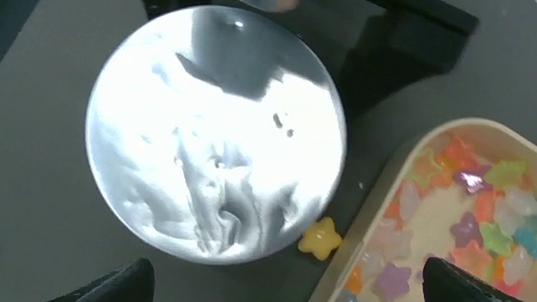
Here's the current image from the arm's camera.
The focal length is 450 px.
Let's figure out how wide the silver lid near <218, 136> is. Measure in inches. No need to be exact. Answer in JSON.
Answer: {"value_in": 3}
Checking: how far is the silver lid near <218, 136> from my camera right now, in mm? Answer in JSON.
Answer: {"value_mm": 146}
